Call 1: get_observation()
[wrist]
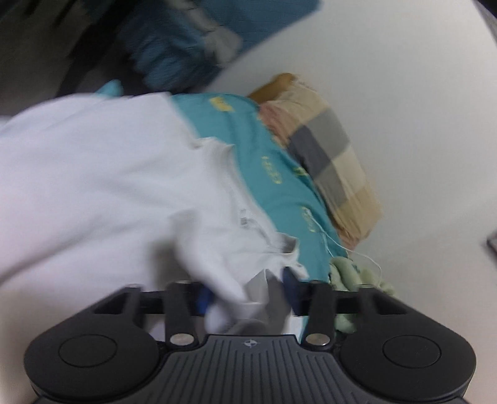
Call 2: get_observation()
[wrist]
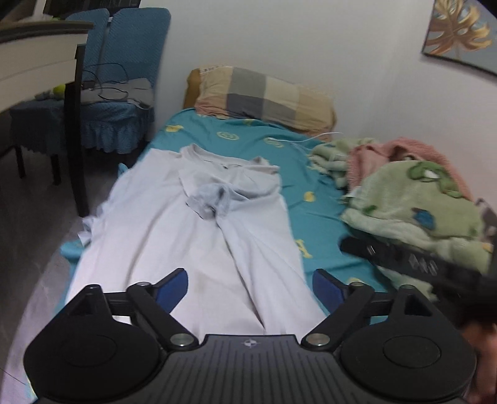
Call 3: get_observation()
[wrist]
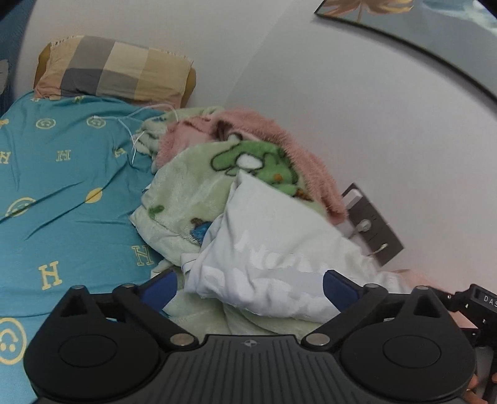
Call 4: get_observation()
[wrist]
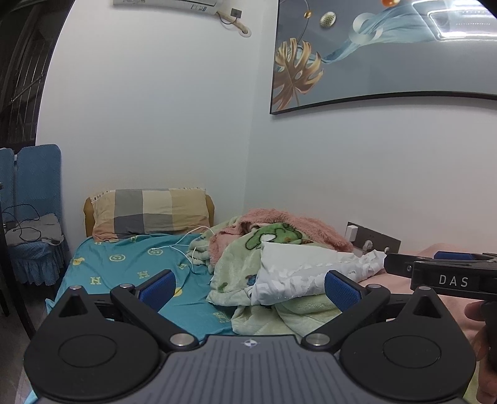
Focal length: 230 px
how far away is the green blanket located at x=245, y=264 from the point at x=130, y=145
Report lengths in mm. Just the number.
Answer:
1151
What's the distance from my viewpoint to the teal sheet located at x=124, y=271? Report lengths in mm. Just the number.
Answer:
803
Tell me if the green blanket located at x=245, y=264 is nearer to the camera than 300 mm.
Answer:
no
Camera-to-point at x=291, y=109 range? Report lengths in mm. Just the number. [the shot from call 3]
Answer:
899
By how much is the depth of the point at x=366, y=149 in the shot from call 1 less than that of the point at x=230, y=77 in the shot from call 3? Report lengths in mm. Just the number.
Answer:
232
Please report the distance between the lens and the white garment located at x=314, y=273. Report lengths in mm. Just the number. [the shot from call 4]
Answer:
464
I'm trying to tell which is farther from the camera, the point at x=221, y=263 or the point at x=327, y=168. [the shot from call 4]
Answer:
point at x=327, y=168
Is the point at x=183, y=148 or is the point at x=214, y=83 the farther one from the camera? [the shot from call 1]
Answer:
point at x=214, y=83
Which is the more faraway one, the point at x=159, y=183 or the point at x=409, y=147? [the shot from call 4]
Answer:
point at x=159, y=183
